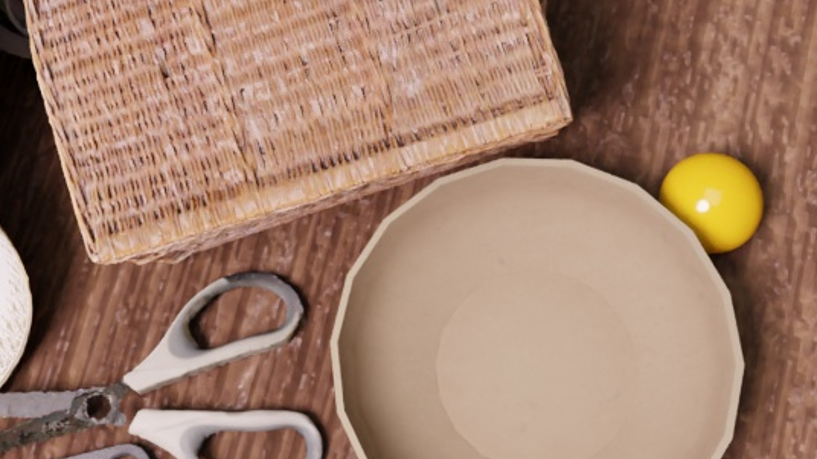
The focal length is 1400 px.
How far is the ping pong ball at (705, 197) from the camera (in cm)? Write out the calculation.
Edge pixels: (677, 162), (749, 240)
Physical span: about 4.2 cm
Apparent span = sqrt((749 - 677)^2 + (240 - 162)^2) = 106 px
Distance from the camera = focal length * physical span / apparent span = 1400 * 4.2 / 106 = 55.5 cm
